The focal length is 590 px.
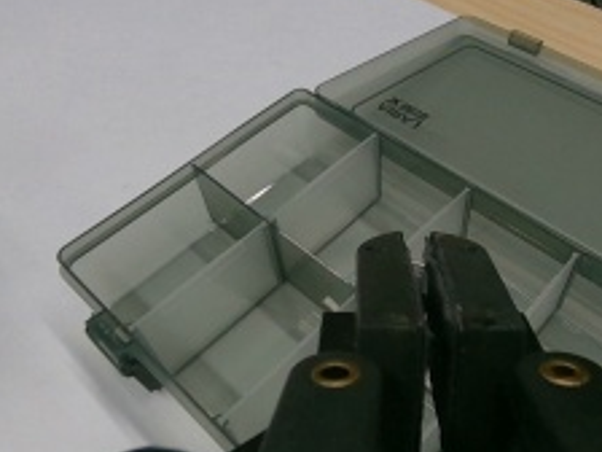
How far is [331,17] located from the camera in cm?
38.6

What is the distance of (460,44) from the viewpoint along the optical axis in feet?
1.098

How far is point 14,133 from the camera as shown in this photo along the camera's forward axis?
0.345m

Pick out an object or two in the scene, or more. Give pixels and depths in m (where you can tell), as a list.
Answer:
- lid (589, 152): 0.276 m
- box (205, 265)

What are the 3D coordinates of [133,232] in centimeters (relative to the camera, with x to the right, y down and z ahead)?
(-6.7, 0.3, 24.7)

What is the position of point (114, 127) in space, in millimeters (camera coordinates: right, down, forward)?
(-102, -54, 338)

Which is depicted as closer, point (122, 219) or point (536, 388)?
point (536, 388)

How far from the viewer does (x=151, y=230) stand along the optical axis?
10.00 inches

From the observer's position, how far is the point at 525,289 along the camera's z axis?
23.4 cm

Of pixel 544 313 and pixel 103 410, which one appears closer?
pixel 544 313

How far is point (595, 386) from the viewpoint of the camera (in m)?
0.064

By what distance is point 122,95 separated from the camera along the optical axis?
14.01 inches

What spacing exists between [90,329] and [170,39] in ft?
0.762

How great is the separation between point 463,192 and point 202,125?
0.541 feet

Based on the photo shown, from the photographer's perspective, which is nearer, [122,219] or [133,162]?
[122,219]

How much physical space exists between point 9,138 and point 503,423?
0.335 meters

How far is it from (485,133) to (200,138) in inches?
5.93

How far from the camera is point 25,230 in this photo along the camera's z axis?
0.297 m
